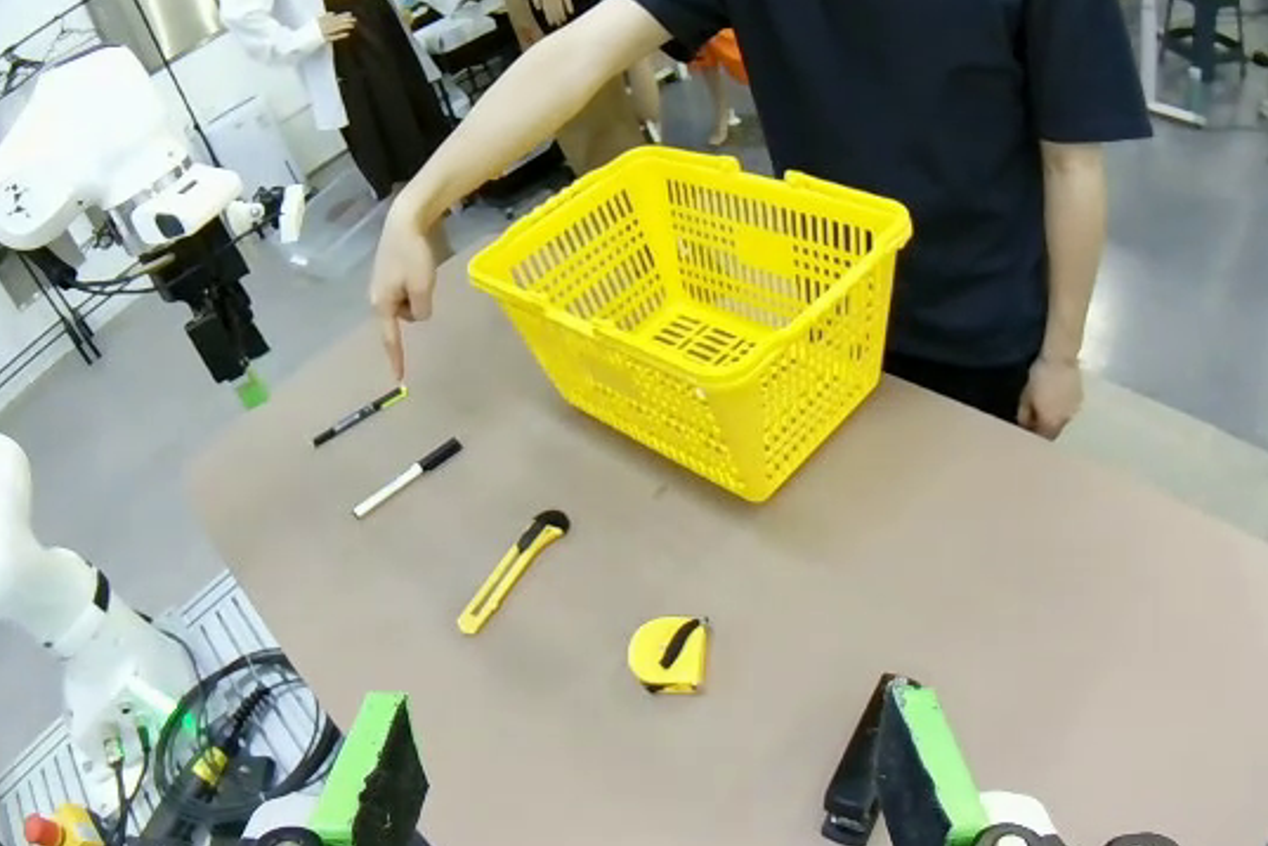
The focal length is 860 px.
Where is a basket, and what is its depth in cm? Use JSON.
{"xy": [700, 301], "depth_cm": 95.4}
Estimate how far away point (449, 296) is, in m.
1.147
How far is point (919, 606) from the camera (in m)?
0.635
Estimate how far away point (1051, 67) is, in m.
0.632
